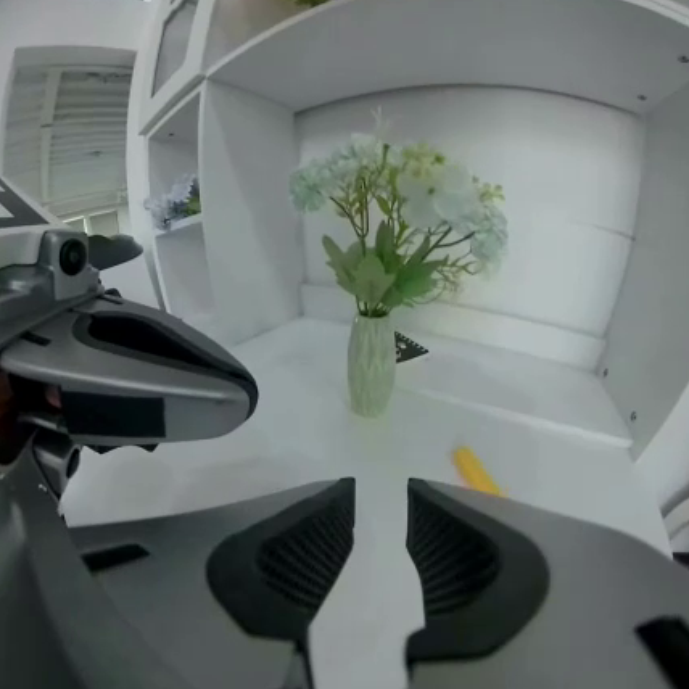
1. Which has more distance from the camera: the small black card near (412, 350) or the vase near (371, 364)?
small black card
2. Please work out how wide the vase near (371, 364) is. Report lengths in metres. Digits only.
0.049
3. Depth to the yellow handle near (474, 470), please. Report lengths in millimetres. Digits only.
216
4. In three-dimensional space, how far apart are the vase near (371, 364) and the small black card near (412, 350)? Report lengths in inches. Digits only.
6.6
